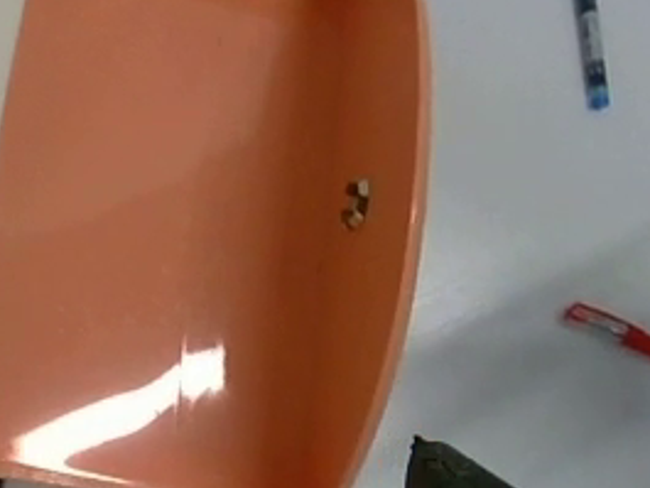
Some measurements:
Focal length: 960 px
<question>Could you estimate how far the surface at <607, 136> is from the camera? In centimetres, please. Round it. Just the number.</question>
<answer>59</answer>
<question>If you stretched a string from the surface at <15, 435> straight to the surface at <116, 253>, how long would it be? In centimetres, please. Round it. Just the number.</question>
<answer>6</answer>
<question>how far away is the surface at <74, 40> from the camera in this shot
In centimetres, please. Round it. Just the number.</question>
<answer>30</answer>
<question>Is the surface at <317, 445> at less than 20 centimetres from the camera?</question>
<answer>No.</answer>
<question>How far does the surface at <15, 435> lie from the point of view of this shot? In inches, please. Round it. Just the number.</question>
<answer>10</answer>
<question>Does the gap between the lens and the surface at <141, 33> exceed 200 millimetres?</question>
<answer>Yes.</answer>
